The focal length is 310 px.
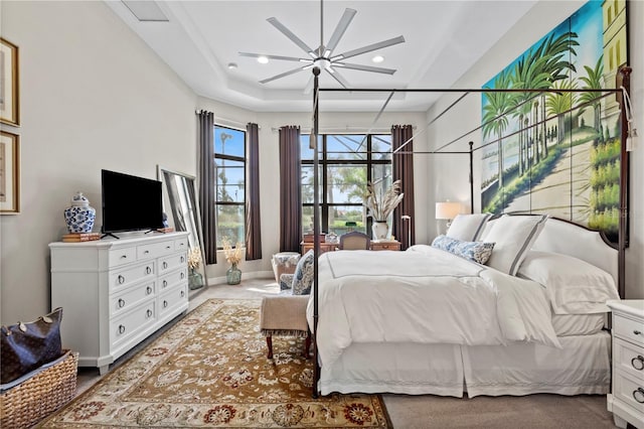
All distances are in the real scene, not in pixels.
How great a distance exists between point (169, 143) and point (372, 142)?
3488mm

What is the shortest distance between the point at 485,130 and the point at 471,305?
2523 mm

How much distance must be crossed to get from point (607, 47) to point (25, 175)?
4.11m

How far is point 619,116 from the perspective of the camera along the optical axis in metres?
2.06

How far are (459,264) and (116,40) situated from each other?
380cm

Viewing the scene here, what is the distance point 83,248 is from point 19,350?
704 millimetres

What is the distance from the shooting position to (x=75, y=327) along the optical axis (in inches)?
88.2

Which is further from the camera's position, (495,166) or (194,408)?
(495,166)

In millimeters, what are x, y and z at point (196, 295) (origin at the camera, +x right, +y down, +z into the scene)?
(-1769, 1144, 4445)

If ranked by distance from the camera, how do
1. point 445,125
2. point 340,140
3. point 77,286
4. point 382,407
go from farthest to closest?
point 340,140
point 445,125
point 77,286
point 382,407

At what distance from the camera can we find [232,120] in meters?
5.48

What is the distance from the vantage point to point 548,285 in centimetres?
196

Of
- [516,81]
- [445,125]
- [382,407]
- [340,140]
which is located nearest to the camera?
[382,407]

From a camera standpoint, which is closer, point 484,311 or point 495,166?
point 484,311

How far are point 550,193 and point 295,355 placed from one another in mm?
2522

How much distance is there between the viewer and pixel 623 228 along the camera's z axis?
196 centimetres

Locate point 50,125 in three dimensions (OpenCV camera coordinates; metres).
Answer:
(-2.06, -0.68, 2.39)

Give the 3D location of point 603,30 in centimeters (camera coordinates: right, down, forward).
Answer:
(196, -128, 219)

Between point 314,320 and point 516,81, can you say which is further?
point 516,81

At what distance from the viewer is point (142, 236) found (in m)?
2.99

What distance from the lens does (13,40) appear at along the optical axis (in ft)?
6.91

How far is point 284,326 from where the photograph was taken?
238 cm

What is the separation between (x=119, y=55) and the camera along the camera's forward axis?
10.3 feet
